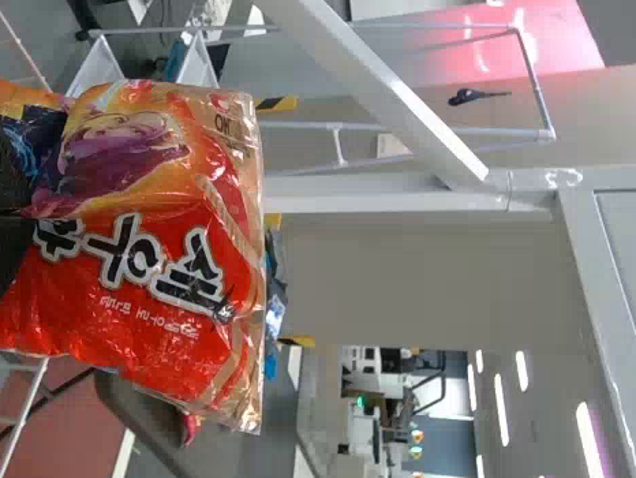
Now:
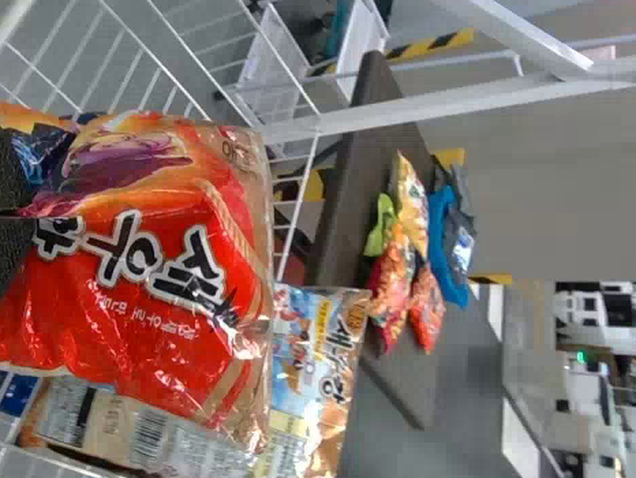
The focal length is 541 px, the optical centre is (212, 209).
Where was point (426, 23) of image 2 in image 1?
[255, 84]
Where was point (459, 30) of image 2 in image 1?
[285, 96]
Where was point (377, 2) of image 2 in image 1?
[211, 54]
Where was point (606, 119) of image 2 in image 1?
hidden
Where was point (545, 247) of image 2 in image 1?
[346, 314]
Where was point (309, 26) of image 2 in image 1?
[140, 66]
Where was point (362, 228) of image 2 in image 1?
hidden
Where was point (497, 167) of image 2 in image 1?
[311, 235]
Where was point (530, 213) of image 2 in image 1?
[336, 281]
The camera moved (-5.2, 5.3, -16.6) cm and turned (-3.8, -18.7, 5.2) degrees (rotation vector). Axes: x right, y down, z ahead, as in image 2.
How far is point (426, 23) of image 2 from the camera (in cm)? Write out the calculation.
In image 1: (255, 84)
Lens distortion: small
Corrected for the turn = (255, 84) rotated by (3.8, 18.7, -5.2) degrees = (432, 21)
Disparity in x = 432 - 426 = 6 px, too small to triangulate
Estimated depth ≈ 225.8 cm
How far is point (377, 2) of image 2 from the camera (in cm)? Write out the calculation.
In image 1: (211, 54)
Lens distortion: small
Corrected for the turn = (211, 54) rotated by (3.8, 18.7, -5.2) degrees = (379, -3)
Disparity in y = -3 - 2 = -5 px, too small to triangulate
Estimated depth ≈ 257.5 cm
